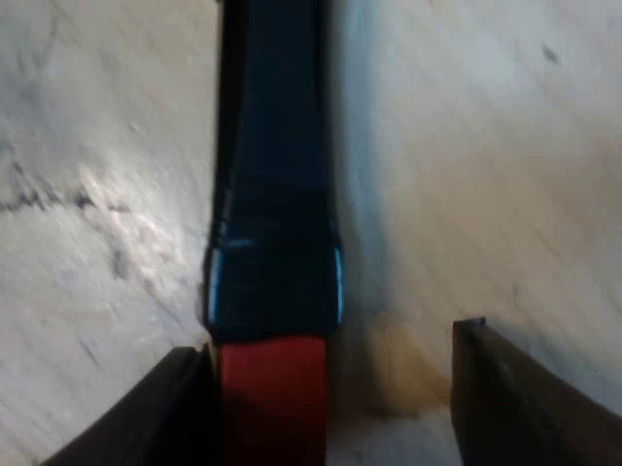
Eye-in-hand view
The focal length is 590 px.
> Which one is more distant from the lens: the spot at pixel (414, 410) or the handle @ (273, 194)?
spot at pixel (414, 410)
